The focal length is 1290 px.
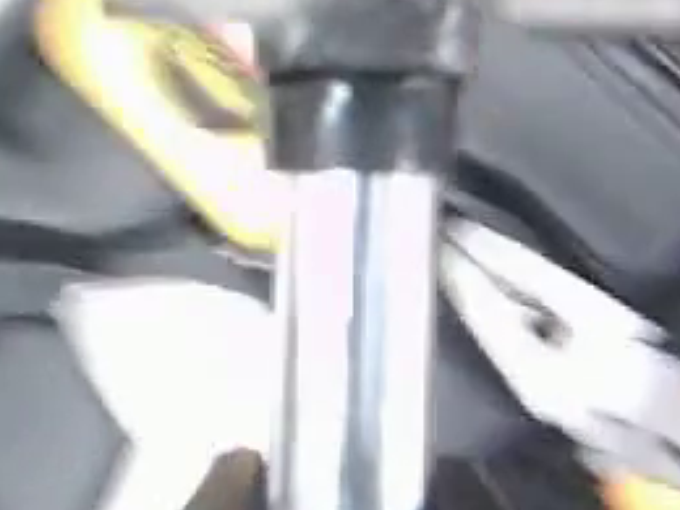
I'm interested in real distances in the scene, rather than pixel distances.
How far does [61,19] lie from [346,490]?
0.16m

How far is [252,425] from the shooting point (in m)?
0.23

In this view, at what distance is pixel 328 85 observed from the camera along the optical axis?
8.7 cm

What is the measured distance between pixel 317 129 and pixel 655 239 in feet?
0.48

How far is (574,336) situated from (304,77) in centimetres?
14.5

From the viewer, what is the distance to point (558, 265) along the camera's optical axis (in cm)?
22.6

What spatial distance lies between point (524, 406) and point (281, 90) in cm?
14.3

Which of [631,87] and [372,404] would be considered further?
[631,87]

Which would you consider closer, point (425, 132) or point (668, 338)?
point (425, 132)

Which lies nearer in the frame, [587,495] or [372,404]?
[372,404]

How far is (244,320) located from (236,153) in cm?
3.0

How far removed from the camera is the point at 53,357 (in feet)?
0.76

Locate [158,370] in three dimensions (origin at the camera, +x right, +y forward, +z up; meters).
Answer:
(-0.032, 0.229, -0.020)

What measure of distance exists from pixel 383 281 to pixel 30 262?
15.6cm

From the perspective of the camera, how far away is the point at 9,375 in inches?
9.14

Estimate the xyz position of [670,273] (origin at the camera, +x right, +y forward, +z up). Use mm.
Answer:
(57, 223, -3)

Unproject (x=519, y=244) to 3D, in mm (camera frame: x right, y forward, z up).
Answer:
(31, 226, 2)

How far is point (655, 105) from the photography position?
223mm

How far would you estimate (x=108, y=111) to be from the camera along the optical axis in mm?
229

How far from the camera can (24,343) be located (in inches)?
9.15

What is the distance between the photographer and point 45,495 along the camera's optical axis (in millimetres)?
229
